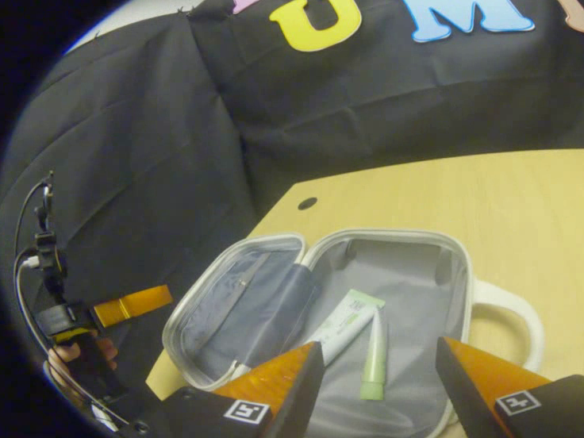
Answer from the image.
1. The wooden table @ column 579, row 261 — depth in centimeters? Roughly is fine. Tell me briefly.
17 centimeters.
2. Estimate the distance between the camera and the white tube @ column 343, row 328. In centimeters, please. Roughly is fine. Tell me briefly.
About 28 centimeters from the camera.
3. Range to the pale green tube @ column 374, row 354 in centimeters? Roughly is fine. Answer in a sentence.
The camera is 23 centimeters from the pale green tube @ column 374, row 354.
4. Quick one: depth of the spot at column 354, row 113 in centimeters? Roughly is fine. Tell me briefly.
Estimated at 67 centimeters.
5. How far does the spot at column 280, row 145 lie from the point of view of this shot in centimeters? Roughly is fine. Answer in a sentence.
The spot at column 280, row 145 sits about 87 centimeters away.
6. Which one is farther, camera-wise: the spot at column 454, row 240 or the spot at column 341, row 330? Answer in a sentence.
The spot at column 341, row 330 is the more distant one.
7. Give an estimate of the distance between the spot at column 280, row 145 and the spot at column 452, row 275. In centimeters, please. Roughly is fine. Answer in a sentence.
I get 75 centimeters.
